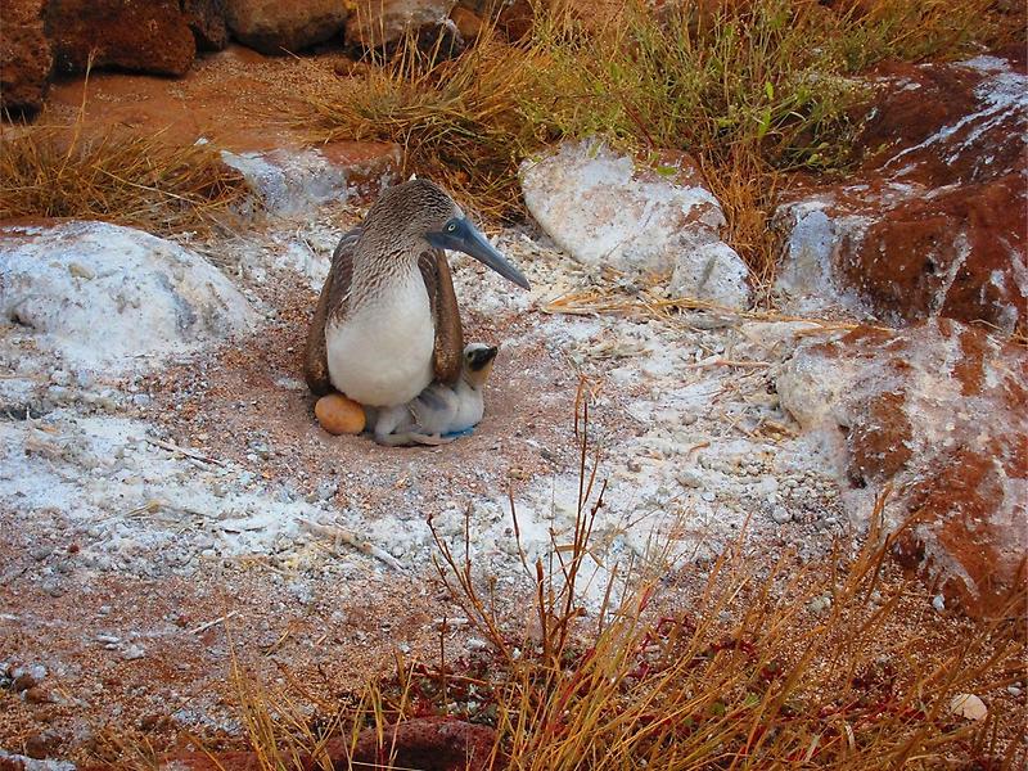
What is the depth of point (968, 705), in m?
3.12
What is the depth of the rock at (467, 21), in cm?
737.5
